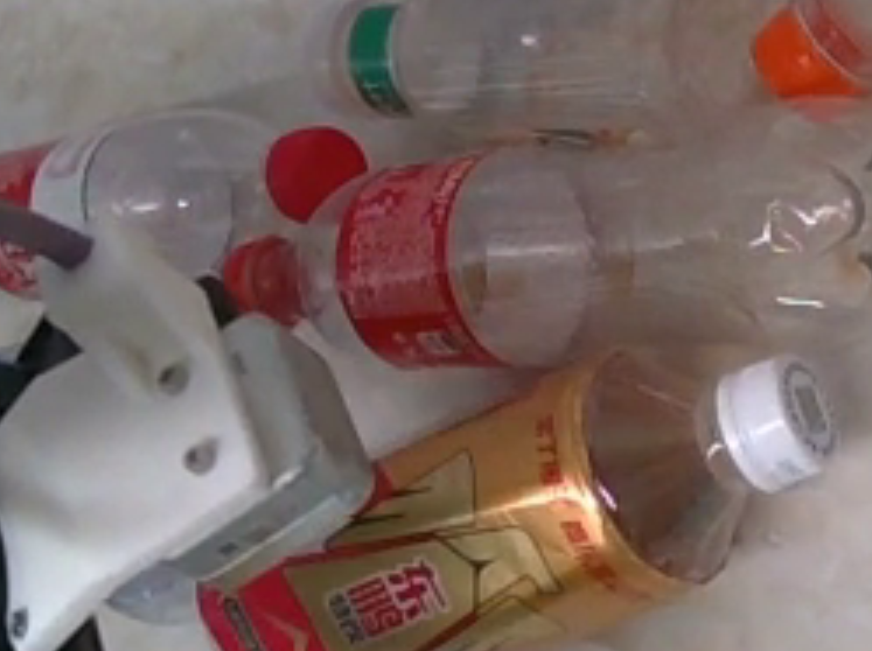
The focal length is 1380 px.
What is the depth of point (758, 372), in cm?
32.8
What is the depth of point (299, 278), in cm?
43.8
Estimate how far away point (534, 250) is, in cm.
36.6
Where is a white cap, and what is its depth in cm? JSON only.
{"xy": [772, 414], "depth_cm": 31.8}
